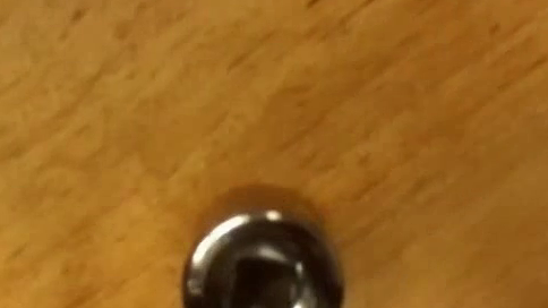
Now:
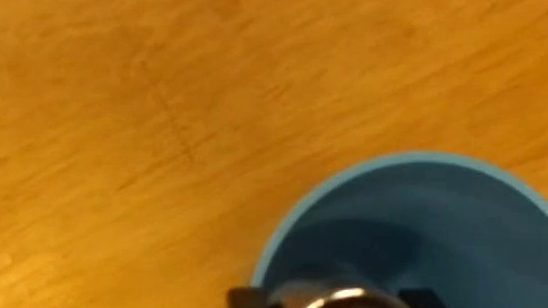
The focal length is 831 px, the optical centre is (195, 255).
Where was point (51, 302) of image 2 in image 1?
out of view
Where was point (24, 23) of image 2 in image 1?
out of view
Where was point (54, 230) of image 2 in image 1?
out of view
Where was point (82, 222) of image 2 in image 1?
out of view
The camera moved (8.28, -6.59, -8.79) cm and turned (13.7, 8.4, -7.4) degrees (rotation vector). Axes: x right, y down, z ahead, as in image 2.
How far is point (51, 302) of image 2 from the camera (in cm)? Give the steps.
In image 1: out of view, so can't triangulate
Estimated depth ≈ 25.3 cm
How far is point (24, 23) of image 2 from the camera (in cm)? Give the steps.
In image 1: out of view, so can't triangulate
Estimated depth ≈ 25.4 cm
